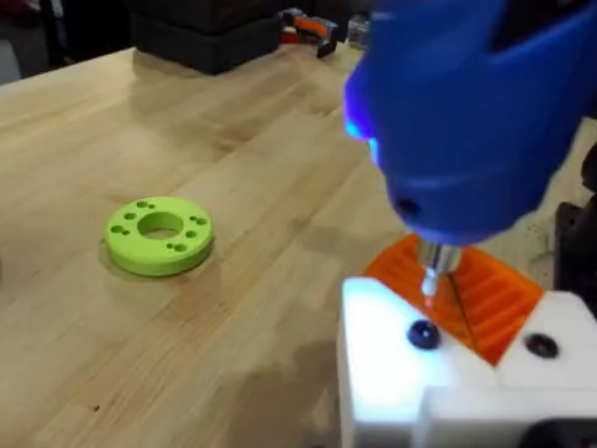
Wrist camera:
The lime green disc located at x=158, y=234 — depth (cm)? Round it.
From where the picture was taken, the lime green disc located at x=158, y=234 is about 41 cm away.
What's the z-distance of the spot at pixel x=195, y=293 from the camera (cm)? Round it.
From the lens, the spot at pixel x=195, y=293 is about 37 cm away.
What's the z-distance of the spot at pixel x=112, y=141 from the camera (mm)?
From the viewpoint of this photo, the spot at pixel x=112, y=141 is 535 mm away.
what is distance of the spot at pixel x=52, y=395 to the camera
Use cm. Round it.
The distance from the camera to the spot at pixel x=52, y=395 is 29 cm.
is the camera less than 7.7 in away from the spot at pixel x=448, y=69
yes
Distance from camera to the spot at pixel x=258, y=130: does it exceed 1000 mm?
no
